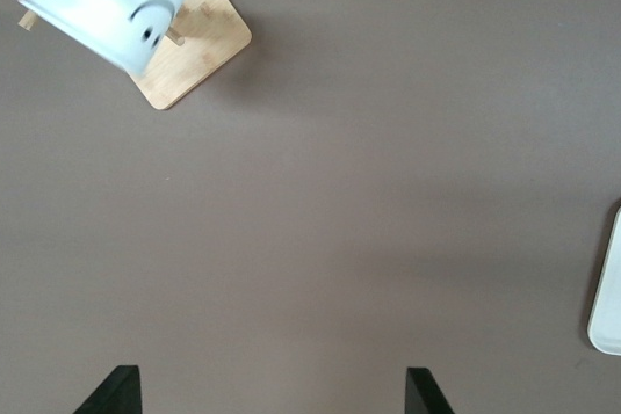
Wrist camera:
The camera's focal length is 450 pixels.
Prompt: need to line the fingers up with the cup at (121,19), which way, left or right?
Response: left

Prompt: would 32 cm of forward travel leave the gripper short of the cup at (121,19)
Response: No

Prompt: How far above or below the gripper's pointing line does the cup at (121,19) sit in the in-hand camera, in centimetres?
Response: up: 18.8

